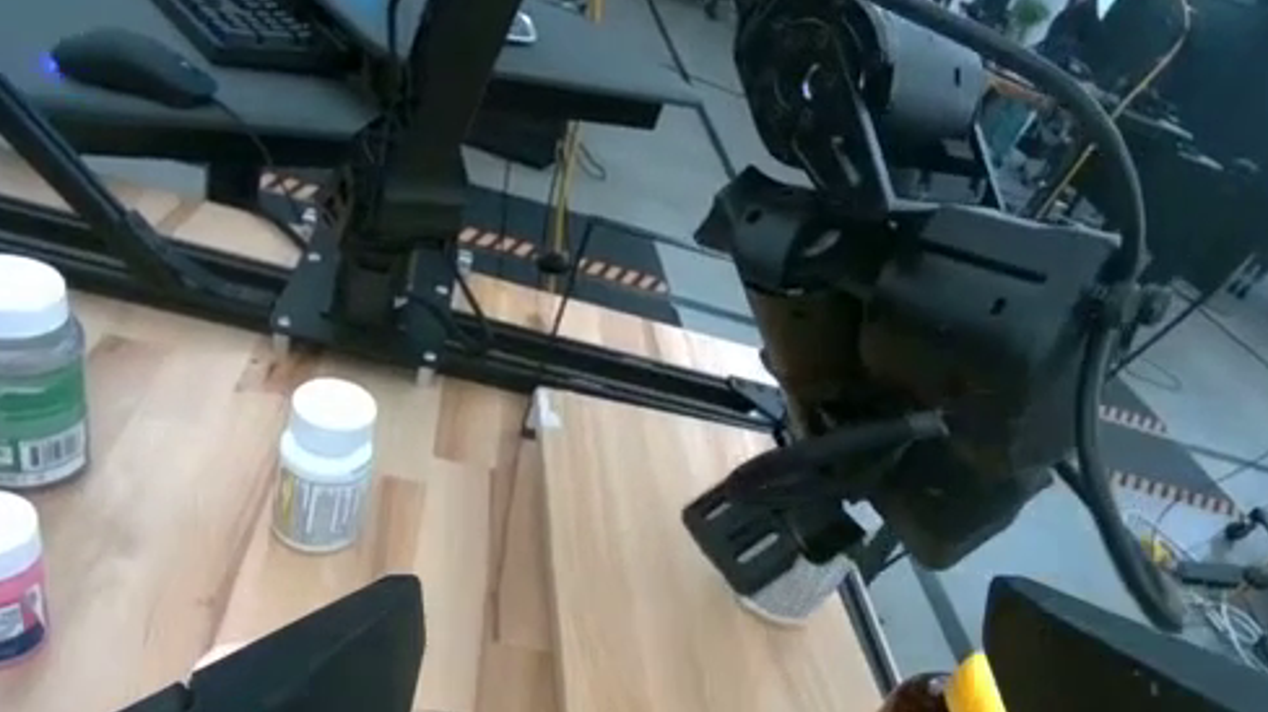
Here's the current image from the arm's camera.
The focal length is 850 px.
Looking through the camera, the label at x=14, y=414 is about 422 mm away.
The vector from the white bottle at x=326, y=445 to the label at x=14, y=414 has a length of 151 mm.
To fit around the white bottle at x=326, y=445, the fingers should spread 47 mm.
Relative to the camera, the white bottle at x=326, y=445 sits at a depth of 451 mm.
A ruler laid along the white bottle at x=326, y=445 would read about 103 mm.
